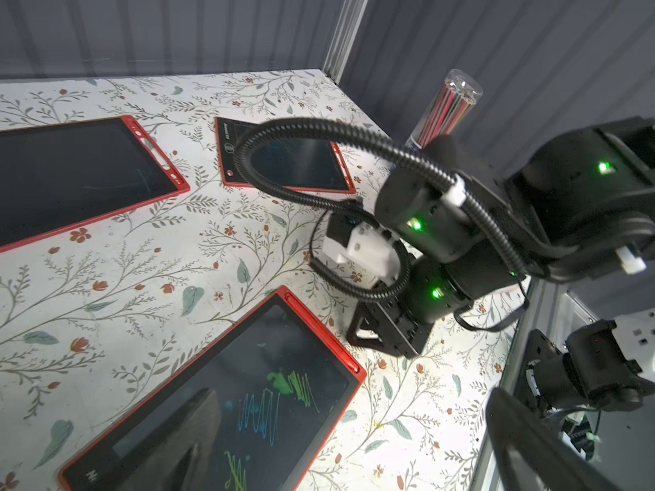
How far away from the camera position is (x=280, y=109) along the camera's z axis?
1.833 ft

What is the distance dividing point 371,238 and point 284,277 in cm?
14.2

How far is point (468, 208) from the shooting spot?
152 millimetres

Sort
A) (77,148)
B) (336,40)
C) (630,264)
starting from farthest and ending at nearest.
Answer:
1. (336,40)
2. (77,148)
3. (630,264)

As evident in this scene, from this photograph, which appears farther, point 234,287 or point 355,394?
point 234,287

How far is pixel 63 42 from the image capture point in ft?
1.344

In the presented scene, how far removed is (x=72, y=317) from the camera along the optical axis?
265 millimetres

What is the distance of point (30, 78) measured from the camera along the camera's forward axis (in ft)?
1.362

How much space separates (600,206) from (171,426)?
0.207 meters

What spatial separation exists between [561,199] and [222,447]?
31.0cm

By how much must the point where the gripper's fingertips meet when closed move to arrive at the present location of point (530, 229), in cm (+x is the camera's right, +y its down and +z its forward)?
(11.6, -5.9, 6.3)

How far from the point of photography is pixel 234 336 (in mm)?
297

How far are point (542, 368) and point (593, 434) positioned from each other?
0.416 ft

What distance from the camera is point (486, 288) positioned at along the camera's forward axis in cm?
19.6

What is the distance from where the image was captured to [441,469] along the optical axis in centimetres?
29.7

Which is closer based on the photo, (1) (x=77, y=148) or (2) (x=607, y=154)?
(2) (x=607, y=154)

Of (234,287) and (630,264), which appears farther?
(234,287)

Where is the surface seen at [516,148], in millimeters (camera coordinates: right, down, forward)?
(402, -192, 552)

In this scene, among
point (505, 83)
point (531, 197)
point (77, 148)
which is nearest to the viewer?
point (531, 197)

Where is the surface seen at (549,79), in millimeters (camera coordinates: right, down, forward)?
(412, -289, 475)

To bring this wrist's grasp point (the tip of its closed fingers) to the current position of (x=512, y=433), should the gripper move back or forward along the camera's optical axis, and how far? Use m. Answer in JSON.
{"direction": "back", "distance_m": 0.020}

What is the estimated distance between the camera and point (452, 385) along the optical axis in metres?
0.357

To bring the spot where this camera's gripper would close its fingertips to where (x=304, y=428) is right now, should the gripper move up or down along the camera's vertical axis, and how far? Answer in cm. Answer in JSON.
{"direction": "down", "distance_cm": 11.7}

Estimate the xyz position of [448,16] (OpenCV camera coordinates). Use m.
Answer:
(0.253, -0.443, 0.549)

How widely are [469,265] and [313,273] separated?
22.0cm

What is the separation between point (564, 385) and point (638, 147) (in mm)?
336

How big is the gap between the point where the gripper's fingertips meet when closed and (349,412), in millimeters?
235
